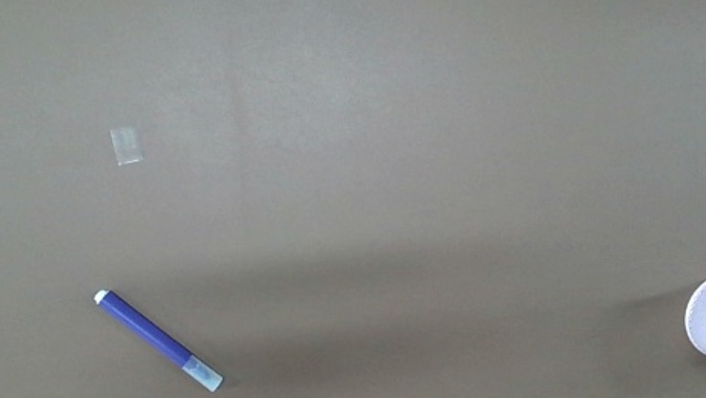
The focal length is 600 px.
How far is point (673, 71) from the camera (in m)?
0.497
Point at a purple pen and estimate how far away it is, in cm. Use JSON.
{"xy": [108, 298], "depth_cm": 51.6}
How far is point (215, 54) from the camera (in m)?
0.490
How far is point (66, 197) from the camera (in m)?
0.508
